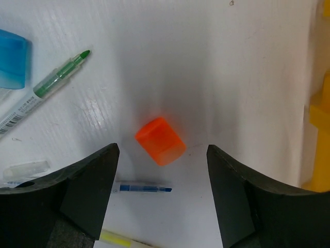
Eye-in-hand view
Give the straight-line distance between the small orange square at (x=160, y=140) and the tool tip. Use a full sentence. The small orange square at (x=160, y=140) is located 0.6 centimetres from the end effector's fingertips.
